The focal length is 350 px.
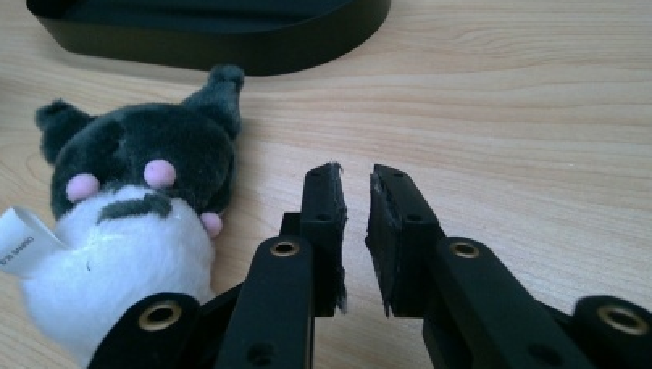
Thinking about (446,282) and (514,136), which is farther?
(514,136)

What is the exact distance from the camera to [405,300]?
0.263ft

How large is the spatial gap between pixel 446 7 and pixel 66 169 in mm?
230

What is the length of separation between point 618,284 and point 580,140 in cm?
6.5

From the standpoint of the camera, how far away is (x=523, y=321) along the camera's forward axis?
54mm

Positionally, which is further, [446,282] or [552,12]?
[552,12]

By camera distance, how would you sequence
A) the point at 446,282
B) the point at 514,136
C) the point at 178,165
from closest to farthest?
the point at 446,282, the point at 178,165, the point at 514,136

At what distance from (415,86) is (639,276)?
4.91 inches

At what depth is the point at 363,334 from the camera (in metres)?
0.122

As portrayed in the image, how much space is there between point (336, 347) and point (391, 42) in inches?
6.91

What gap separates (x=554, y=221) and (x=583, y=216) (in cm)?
1.1

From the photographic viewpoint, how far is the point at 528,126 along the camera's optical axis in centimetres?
16.2

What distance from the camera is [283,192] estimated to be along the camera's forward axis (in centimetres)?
16.3

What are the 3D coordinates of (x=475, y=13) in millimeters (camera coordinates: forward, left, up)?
(220, -94, 108)

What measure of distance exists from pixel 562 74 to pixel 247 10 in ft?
0.698

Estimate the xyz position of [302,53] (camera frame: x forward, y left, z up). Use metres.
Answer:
(0.203, 0.014, 0.076)

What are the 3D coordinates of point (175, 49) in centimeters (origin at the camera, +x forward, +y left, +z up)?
(22.2, 9.6, 8.6)

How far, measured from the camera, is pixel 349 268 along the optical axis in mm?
136

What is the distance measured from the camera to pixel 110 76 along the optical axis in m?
0.244

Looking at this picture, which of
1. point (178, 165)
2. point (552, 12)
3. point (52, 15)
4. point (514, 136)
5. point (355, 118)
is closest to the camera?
point (178, 165)

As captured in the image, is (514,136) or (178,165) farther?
(514,136)

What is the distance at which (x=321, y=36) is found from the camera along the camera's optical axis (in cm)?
19.8

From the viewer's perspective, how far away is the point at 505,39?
20.0 centimetres
